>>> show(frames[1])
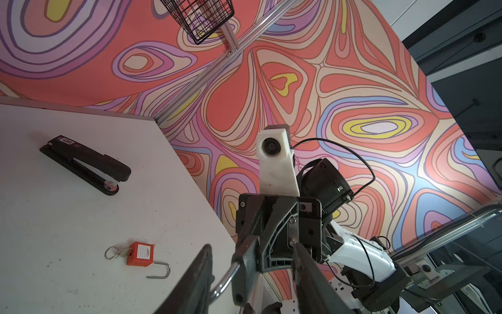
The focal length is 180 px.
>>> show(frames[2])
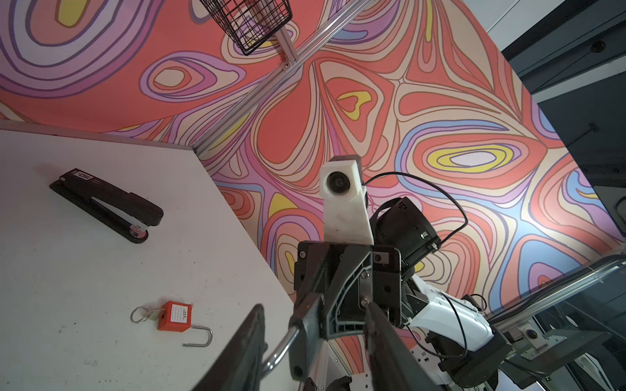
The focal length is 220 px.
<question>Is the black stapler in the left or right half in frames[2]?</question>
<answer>Left.</answer>
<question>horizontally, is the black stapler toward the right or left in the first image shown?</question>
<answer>Left.</answer>
